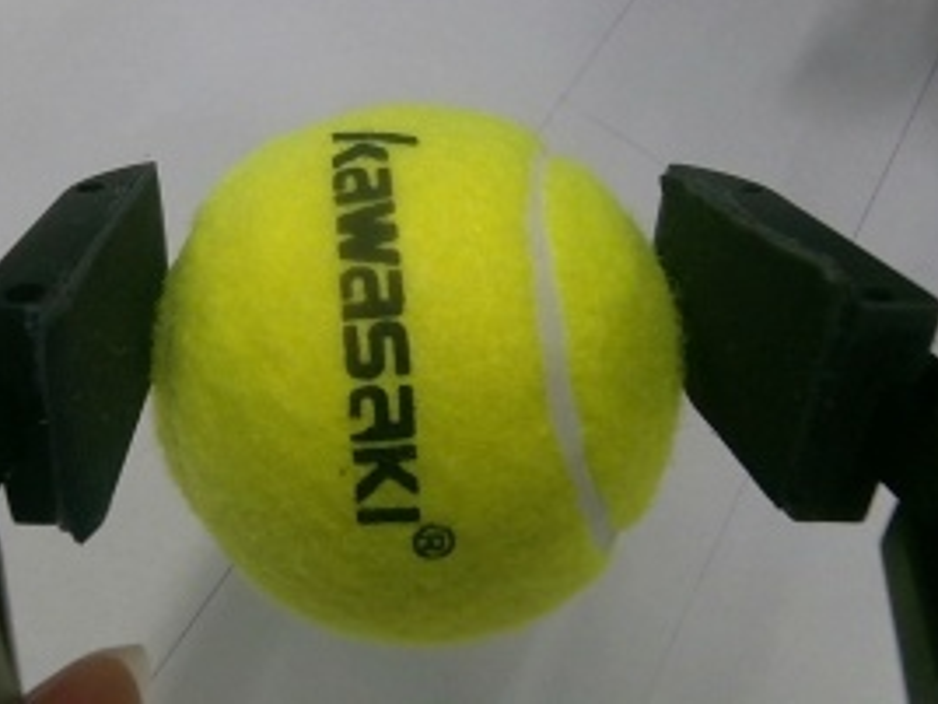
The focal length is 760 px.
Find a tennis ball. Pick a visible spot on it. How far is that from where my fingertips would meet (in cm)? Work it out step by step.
Where the fingertips would meet: pixel (394, 251), depth ~ 10.8 cm
Tennis ball: pixel (418, 337), depth ~ 6.3 cm
Ahead = object depth - fingertip depth = 6.3 - 10.8 = -4.5 cm
Right of the fingertips ~ 0.0 cm
Down from the fingertips ~ 0.9 cm
Distance = sqrt(ahead**2 + right**2 + down**2) = sqrt((-4.5)**2 + 0.0**2 + 0.9**2) = 4.6 cm
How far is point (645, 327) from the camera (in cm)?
7.3
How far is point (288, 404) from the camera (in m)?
0.064
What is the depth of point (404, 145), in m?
0.073
